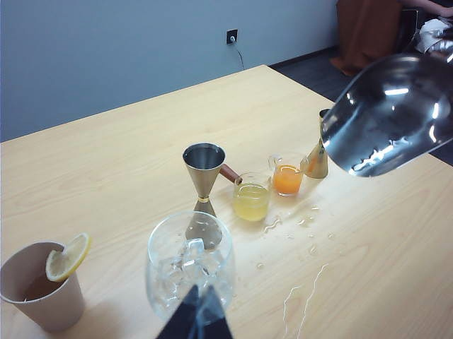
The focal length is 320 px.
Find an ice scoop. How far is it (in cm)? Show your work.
Position in the image: (389, 116)
Endpoints: (368, 66), (413, 158)
Size in the image = sqrt((413 - 368)^2 + (158 - 66)^2) = 102 px
True size: about 10.4 cm
Distance = focal length * true size / size in the image = 320 * 10.4 / 102 = 32.6 cm
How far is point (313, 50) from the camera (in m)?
2.982
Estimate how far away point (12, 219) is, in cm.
49.8
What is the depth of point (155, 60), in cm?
196.7
